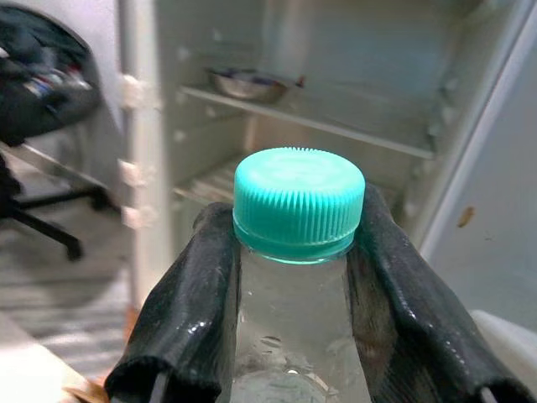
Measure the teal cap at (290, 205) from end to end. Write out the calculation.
True size ≈ 2.7 cm
Opposite edges: (233, 201), (361, 210)
Size in pixels = √((361 - 233)² + (210 - 201)²) = 128 px
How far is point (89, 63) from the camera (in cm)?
106.9
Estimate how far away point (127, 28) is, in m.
0.427
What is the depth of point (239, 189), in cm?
7.3
